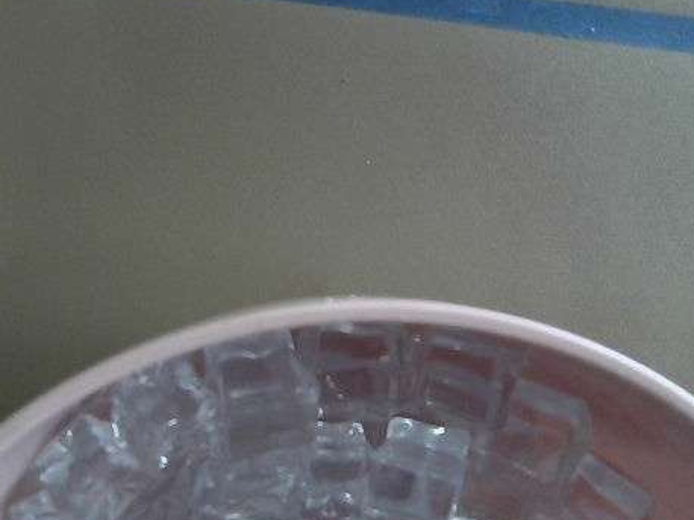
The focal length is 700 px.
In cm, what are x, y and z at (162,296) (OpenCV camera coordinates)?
(-5.6, 1.1, 21.1)

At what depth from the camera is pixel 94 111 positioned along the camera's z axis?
0.200 m

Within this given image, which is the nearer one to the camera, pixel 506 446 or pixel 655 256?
pixel 506 446

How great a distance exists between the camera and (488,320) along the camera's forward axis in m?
0.120

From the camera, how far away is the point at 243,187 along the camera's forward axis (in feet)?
0.685

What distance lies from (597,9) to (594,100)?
0.087ft

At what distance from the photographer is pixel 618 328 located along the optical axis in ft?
0.754

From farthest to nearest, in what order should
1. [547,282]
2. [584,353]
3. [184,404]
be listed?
[547,282] → [184,404] → [584,353]

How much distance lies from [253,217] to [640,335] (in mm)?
129

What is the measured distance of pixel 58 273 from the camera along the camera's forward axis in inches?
8.13

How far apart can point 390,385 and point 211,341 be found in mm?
67

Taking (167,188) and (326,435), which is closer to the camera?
(326,435)

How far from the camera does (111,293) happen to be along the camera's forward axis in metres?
0.209

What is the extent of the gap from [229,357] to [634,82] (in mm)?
148

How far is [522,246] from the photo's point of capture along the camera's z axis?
0.727 feet

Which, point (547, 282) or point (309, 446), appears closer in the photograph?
point (309, 446)

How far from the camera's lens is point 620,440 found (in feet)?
0.561

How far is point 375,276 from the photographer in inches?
8.57

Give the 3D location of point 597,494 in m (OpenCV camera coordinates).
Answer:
(0.062, 0.058, 0.178)

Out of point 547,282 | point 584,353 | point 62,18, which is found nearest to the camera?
point 584,353

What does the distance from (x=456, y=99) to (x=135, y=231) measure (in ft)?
0.342

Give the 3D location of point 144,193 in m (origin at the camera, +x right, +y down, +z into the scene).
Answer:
(-0.060, -0.020, 0.206)

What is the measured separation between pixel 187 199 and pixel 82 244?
3.4cm
